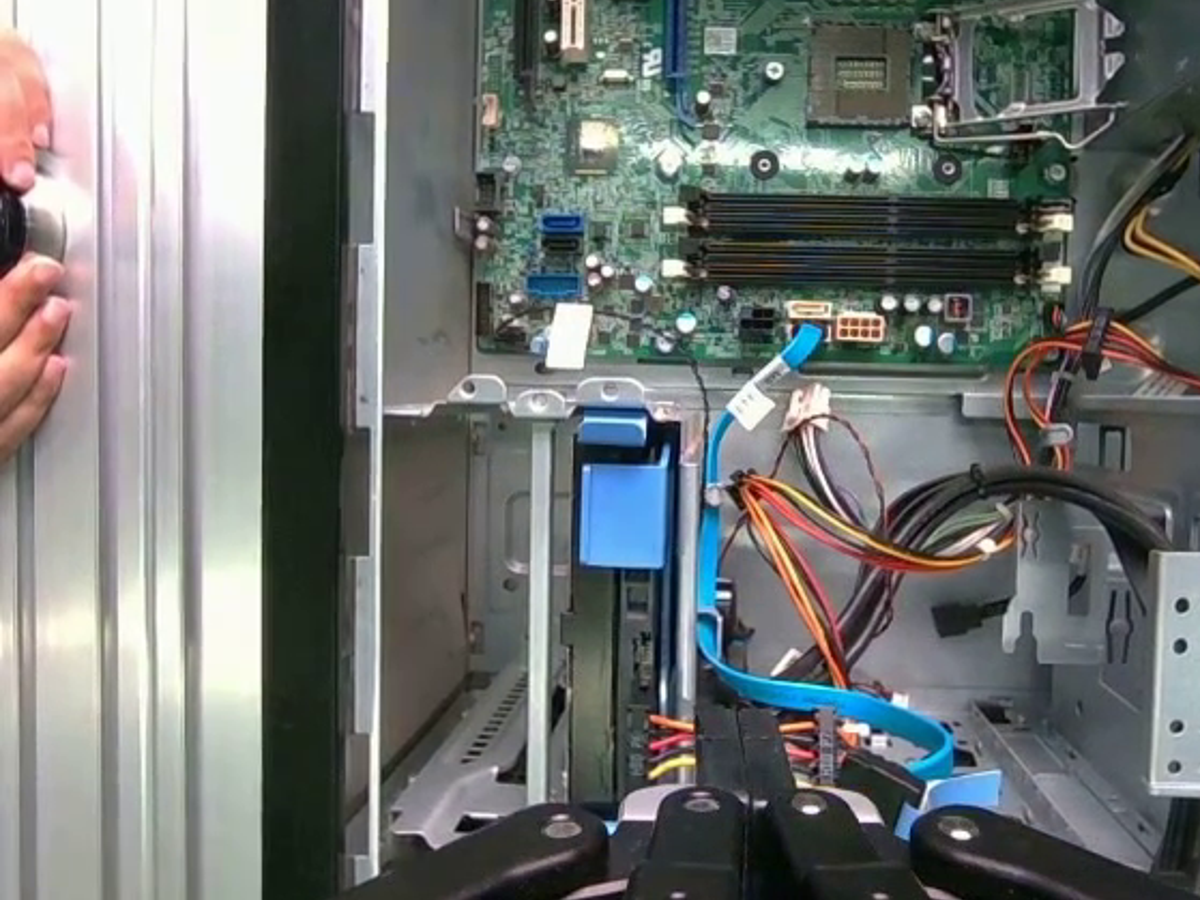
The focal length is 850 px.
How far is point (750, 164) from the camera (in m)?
0.35
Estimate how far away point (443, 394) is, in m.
0.33
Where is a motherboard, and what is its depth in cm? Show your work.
Pixel: (769, 110)
Edges: (479, 128), (1072, 128)
Size in pixels = 1072 - 479 = 593 px
True size ≈ 24.2 cm
Distance from the camera = focal length · true size / size in pixels = 850 · 24.2 / 593 = 34.7 cm
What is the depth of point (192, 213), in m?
0.38
